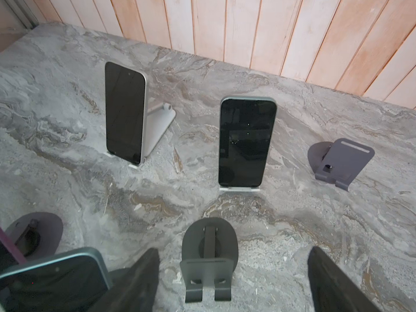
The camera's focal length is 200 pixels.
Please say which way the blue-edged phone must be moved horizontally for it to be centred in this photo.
right

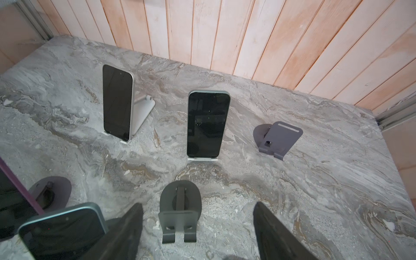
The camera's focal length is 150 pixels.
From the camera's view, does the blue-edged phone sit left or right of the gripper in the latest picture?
left

